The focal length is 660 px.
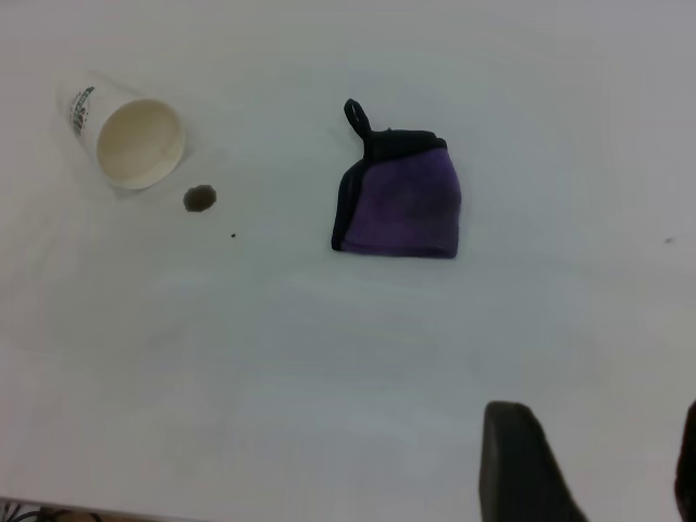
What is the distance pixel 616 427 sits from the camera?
1.539ft

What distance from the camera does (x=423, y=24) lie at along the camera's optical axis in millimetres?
713

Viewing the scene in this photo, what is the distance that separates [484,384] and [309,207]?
0.729 ft

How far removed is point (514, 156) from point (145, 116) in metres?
0.346

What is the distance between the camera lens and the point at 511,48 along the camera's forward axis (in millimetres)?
681

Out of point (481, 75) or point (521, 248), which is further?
point (481, 75)

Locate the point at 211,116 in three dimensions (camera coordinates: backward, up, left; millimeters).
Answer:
(-671, 152, 132)

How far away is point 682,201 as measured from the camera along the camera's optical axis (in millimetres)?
563

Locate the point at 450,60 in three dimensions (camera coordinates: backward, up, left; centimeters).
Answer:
(-68.0, 21.1, -11.1)

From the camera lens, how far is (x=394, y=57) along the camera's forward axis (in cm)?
69.1

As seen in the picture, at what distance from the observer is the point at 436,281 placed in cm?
54.5

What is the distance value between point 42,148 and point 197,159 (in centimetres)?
16.3

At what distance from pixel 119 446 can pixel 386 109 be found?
0.390 m

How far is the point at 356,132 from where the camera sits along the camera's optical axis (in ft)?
2.040

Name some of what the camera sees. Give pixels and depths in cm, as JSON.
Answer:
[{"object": "stain", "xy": [199, 198], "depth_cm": 61.6}, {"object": "cup", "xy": [129, 135], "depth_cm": 63.3}, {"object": "rag", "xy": [404, 200], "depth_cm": 56.9}]

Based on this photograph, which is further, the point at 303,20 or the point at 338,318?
the point at 303,20

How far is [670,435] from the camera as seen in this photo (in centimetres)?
46.3

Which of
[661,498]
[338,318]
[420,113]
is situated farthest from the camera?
[420,113]
